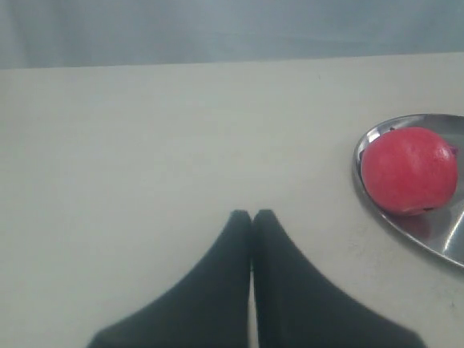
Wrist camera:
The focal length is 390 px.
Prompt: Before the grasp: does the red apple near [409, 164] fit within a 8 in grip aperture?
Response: yep

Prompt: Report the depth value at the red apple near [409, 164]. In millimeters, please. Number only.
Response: 320

